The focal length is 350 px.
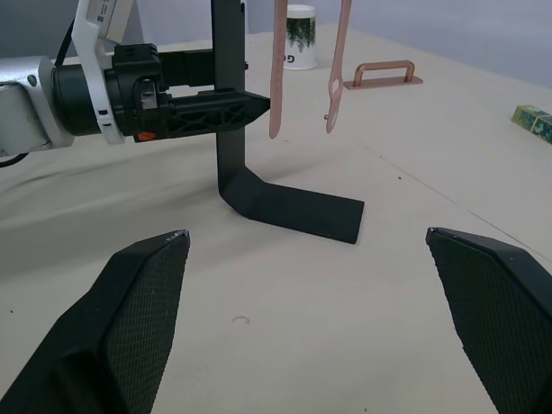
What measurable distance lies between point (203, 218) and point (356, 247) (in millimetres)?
127

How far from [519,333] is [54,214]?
33.2 cm

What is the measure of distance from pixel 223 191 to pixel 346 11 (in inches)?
6.71

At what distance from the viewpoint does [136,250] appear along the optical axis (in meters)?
0.08

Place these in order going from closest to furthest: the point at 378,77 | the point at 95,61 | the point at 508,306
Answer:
the point at 508,306
the point at 95,61
the point at 378,77

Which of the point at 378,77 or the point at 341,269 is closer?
the point at 341,269

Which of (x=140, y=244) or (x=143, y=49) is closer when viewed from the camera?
(x=140, y=244)

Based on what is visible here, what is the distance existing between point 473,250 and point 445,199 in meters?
0.27

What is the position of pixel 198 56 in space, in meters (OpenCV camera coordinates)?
(-0.064, -0.124, 0.288)

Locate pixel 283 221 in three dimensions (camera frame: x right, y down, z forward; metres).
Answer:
(0.006, 0.012, 0.293)

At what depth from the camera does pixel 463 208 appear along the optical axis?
12.45 inches

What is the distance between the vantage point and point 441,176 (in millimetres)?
356

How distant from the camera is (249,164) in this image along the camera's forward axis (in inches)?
14.40

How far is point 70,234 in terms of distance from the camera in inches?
11.04

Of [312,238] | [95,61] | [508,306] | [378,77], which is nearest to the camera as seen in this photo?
[508,306]

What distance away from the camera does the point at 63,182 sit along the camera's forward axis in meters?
0.34

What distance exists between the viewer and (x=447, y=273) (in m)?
0.09

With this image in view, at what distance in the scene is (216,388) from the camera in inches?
7.43

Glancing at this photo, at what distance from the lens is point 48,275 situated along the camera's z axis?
0.812 ft

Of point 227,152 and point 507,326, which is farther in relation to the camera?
point 227,152

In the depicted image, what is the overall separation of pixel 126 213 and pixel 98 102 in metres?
0.11

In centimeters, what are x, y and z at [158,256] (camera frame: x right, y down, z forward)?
(-2.6, 1.1, 7.9)

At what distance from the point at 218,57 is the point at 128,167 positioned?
180mm
